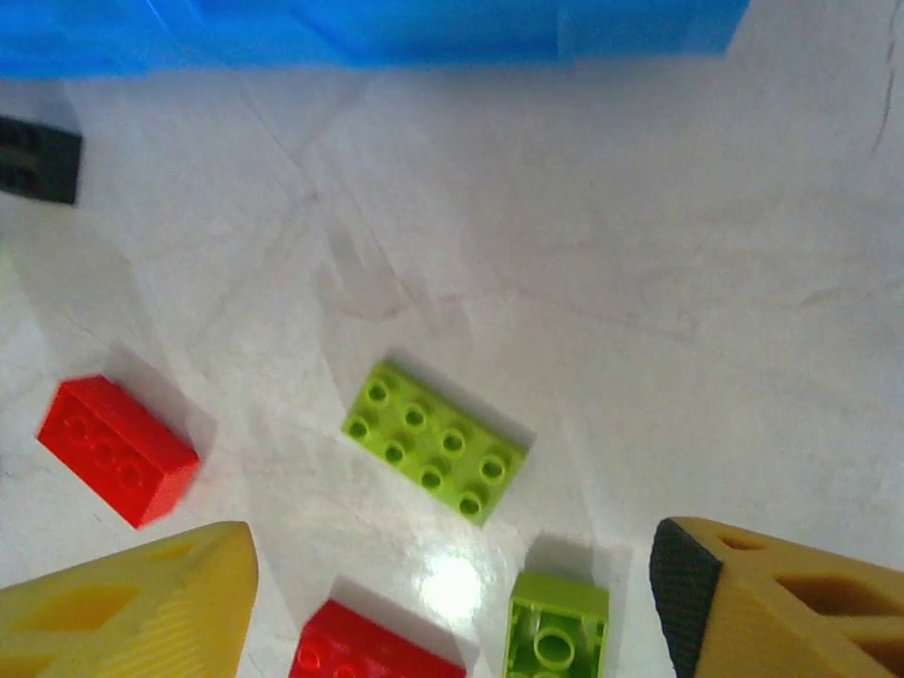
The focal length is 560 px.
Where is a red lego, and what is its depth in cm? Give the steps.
Location: (99, 430)
Edge pixels: (55, 395), (177, 500)
Size in the image = √((177 − 55)² + (500 − 395)²) = 161 px
Physical size ≈ 6.8 cm
Distance = focal length × physical size ÷ size in the image = 560 × 6.8 ÷ 161 = 23.7 cm
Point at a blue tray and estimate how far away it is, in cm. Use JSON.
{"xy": [51, 38], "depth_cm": 18.7}
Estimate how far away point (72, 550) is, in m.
0.270
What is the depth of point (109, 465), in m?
0.229
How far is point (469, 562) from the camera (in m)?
0.209
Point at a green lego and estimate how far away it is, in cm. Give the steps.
Location: (434, 444)
Edge pixels: (359, 395), (505, 489)
Size in the image = √((505 − 359)² + (489 − 395)²) = 174 px
Physical size ≈ 6.2 cm
Distance = focal length × physical size ÷ size in the image = 560 × 6.2 ÷ 174 = 20.0 cm
